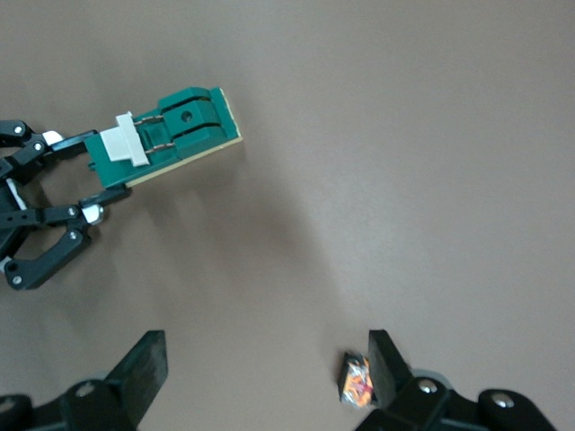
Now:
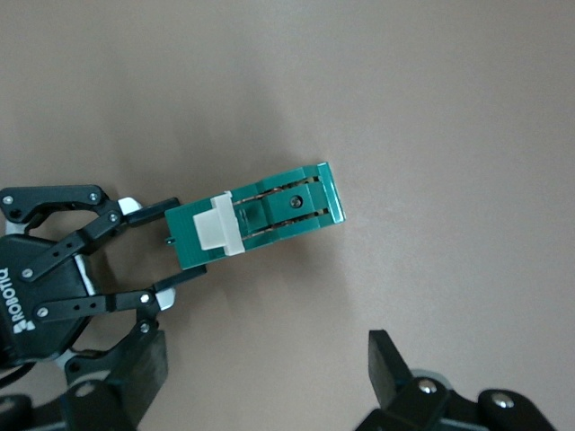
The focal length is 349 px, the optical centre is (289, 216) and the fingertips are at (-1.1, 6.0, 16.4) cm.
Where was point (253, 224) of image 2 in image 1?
[157, 141]
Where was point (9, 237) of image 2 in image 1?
out of view
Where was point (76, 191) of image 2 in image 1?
[4, 126]
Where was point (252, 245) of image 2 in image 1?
[158, 160]
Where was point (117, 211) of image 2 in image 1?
[41, 141]
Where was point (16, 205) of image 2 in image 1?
out of view
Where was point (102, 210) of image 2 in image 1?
[28, 141]
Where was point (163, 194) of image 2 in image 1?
[84, 129]
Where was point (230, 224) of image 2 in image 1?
[132, 138]
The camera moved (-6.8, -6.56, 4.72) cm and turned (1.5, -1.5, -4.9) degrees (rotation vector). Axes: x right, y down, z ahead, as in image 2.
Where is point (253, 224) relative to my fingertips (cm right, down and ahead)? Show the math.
Same point in image 1: (157, 141)
Lens distortion: small
Corrected for the turn = (157, 141) rotated by (-1.5, 1.5, 4.9) degrees = (174, 141)
Parallax in y = 141 − 224 = -83 px
Pixels from centre = 141 − 216 = -75 px
Depth = (focal length × move down − pixels from centre × move ahead) / parallax = (349 × (-6.56) − (-75) × 4.72) / (-83) = (-2289.44 − (-354)) / (-83) = -1935.44 / (-83) = 23.3 cm
Right of the camera = (x − centre x) × depth / focal length = (253 − 289) × 23.3 / 349 = -2.4 cm
Down from the camera = (y − centre y) × depth / focal length = (224 − 216) × 23.3 / 349 = 0.5 cm
From the fingertips = (right, down, depth) − fingertips = (-2.4, 0.5, 23.3) − (-1.1, 6.0, 16.4) = (-1.3, -5.5, 6.9) cm
Would closing now pinch that exact spot? no
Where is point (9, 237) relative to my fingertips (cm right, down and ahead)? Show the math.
Same point in image 1: out of view, so can't triangulate
Depth by eye ≈ 21.1 cm
Right of the camera ≈ -17.2 cm
Down from the camera ≈ 1.3 cm
From the fingertips = (right, down, depth) − fingertips = (-17.2, 1.3, 21.1) − (-1.1, 6.0, 16.4) = (-16.1, -4.7, 4.7) cm
Would closing now pinch that exact spot? no
